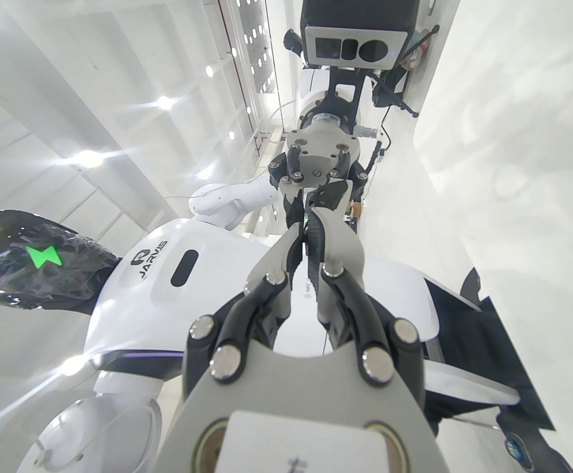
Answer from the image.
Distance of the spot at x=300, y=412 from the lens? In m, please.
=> About 0.052 m.
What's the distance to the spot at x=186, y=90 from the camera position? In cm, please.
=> About 435.8 cm.
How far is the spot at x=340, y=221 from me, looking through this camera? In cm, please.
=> About 10.5 cm.
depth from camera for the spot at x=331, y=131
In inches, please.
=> About 8.0 in.
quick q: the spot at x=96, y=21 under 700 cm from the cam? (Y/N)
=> Y.
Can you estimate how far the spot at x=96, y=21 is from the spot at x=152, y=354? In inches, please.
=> About 198.8 in.
